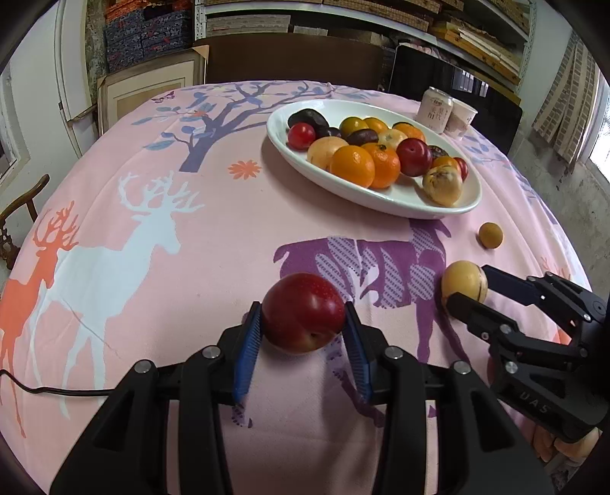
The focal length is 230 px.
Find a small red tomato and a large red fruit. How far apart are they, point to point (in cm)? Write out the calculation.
Small red tomato: at (301, 134), depth ~ 21.7 cm
Large red fruit: at (304, 310), depth ~ 9.6 cm
Difference in the image plane ~ 14.2 cm
Depth difference = 21.7 - 9.6 = 12.1 cm
Distance = sqrt(difference in the image plane**2 + depth difference**2) = sqrt(14.2**2 + 12.1**2) = 18.7 cm
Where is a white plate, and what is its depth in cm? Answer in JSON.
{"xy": [403, 191], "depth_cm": 21.2}
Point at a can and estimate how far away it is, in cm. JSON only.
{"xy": [435, 109], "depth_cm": 33.9}
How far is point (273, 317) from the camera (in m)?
0.099
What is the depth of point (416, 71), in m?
1.845
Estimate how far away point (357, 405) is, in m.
0.106
